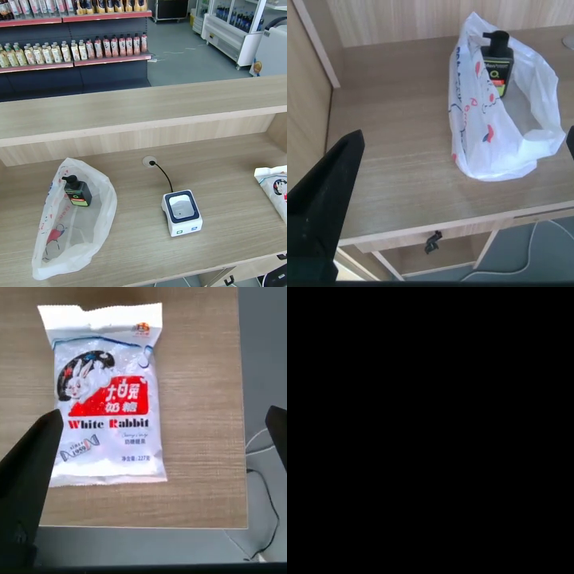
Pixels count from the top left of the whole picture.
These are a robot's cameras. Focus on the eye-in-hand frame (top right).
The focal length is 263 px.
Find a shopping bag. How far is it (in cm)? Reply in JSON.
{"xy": [504, 144], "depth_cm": 34.5}
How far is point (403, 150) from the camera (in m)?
0.47
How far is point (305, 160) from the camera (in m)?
0.39
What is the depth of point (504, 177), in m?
0.42
